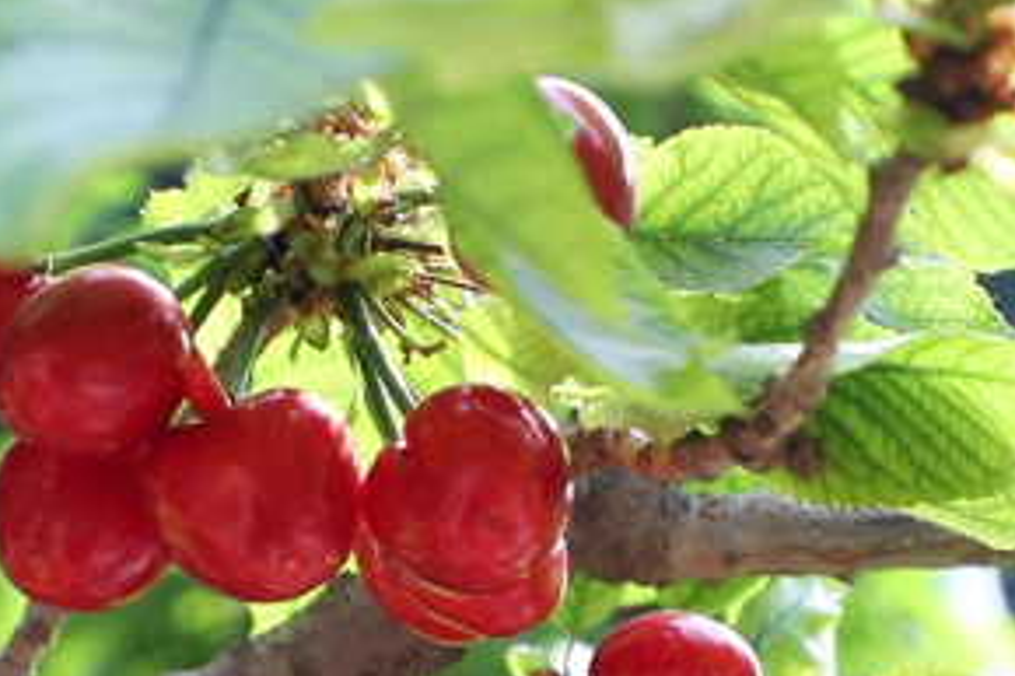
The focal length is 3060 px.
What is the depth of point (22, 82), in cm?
20.8
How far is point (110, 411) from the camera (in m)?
0.313
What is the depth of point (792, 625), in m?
0.424
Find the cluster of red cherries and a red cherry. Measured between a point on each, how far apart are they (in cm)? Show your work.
Cluster of red cherries: pixel (225, 460), depth ~ 31.3 cm
Red cherry: pixel (257, 495), depth ~ 31.1 cm
Difference in the image plane ~ 0.5 cm
Depth difference = 31.3 - 31.1 = 0.2 cm
Total distance = sqrt(difference in the image plane**2 + depth difference**2) = sqrt(0.5**2 + 0.2**2) = 0.5 cm
